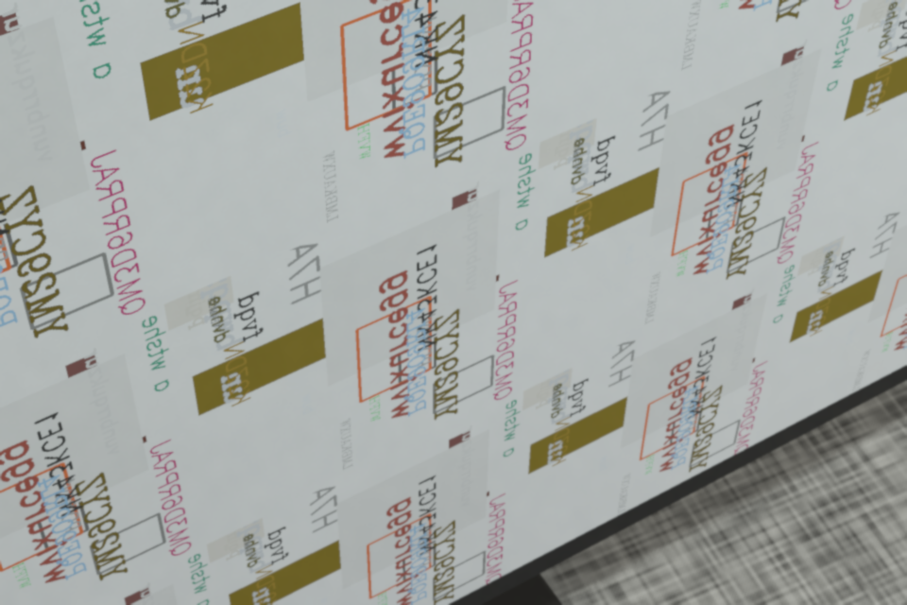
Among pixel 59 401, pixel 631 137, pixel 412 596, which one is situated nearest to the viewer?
pixel 59 401

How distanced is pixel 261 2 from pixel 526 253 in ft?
0.38

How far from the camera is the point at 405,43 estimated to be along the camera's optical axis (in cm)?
34.1

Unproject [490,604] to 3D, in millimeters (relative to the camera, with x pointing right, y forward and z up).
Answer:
(13, 647, -108)

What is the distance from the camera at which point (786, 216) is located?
46.3cm

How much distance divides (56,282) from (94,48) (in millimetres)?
53

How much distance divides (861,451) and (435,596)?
26.1cm

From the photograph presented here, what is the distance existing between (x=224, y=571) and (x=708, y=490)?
0.30m

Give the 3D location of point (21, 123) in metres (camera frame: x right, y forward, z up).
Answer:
(-0.072, 0.303, 0.030)

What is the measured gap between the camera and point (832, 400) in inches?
21.87

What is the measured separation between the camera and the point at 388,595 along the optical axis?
48.8cm

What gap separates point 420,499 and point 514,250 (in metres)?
0.09

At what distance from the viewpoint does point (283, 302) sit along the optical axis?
1.230 ft

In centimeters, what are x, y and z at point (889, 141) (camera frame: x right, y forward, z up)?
(11.2, 46.4, 4.1)

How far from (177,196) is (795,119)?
0.17m

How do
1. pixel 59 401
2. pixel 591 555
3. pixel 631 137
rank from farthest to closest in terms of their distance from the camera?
1. pixel 591 555
2. pixel 631 137
3. pixel 59 401

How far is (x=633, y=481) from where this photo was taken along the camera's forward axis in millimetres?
520

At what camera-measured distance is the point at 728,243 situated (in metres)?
0.46

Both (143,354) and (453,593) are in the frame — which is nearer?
(143,354)

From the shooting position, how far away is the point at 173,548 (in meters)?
0.42

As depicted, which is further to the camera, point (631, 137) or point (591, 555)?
point (591, 555)

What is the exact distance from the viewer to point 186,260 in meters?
0.35

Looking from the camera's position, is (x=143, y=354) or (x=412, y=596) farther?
(x=412, y=596)
